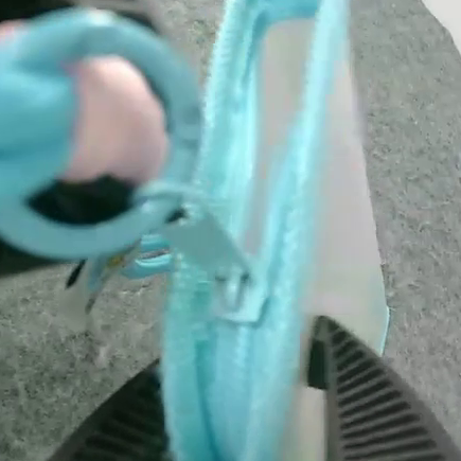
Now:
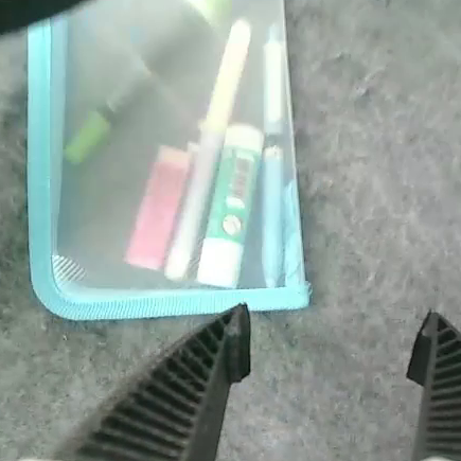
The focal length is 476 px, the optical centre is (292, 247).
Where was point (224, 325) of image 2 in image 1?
on the gripper
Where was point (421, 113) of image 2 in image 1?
[444, 320]
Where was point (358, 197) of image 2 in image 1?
hidden
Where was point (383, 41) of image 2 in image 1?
[417, 252]
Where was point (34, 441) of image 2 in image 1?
out of view
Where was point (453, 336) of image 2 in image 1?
on the gripper
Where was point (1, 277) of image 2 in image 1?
[29, 395]
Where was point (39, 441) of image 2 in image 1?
out of view
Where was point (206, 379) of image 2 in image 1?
on the gripper
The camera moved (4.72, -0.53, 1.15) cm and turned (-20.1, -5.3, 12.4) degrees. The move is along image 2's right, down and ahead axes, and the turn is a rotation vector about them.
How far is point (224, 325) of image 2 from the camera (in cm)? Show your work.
Match in image 1: it moves with the camera, so can't triangulate
Estimated depth ≈ 12.1 cm
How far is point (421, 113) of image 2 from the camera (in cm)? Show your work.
Match in image 1: (444, 320)
Lens distortion: small
Corrected for the turn = (444, 320) rotated by (20.1, 5.3, -12.4) degrees = (492, 110)
Shift in x = 492 − 421 = 71 px
Pixels from centre = 492 − 292 = 200 px
Depth = (focal length × move right − pixels from centre × move ahead) / shift = (476 × 4.72 − 200 × 1.15) / 71 = (2246.72 − 230) / 71 = 2016.72 / 71 = 28.4 cm
